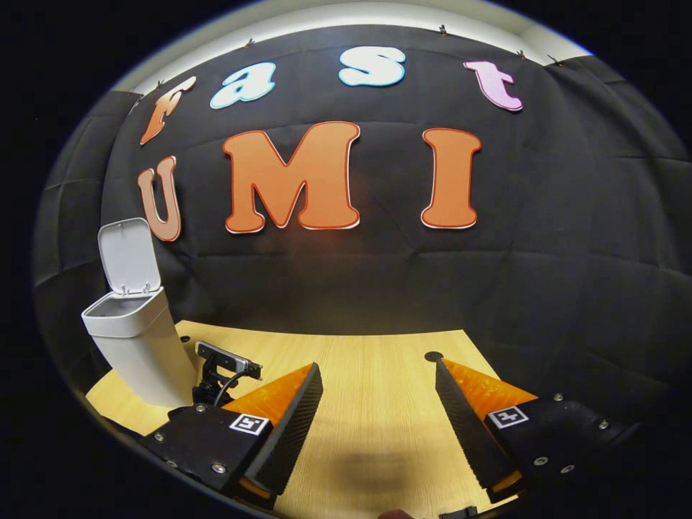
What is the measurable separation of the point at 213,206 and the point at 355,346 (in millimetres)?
625

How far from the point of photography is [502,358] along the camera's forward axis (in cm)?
69.3

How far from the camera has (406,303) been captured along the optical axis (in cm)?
64.5

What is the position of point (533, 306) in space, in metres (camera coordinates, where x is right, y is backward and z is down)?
(0.675, -0.615, 0.192)

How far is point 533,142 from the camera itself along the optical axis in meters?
0.468

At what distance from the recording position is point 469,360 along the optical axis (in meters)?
0.509

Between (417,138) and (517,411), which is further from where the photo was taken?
(417,138)

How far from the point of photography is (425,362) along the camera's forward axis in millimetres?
532

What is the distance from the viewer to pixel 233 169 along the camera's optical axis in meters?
0.548

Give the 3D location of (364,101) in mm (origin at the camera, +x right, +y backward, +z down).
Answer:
(35, -487, -489)

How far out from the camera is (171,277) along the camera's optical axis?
64.4 cm

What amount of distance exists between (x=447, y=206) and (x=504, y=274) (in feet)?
1.043

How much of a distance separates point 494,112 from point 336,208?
60.9 centimetres

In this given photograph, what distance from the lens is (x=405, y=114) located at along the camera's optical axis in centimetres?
49.1

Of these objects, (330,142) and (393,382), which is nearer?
(393,382)

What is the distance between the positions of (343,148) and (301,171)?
12.6 cm
